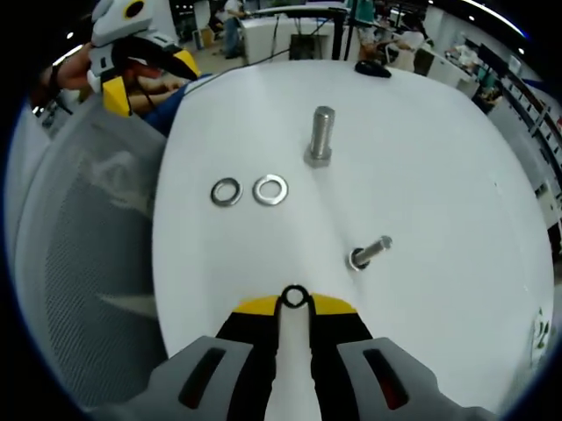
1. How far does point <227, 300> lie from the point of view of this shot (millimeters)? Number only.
142
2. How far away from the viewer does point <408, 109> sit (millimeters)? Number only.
276
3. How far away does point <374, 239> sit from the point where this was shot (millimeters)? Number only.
163
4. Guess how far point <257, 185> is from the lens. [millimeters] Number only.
190
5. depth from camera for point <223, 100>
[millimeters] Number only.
281
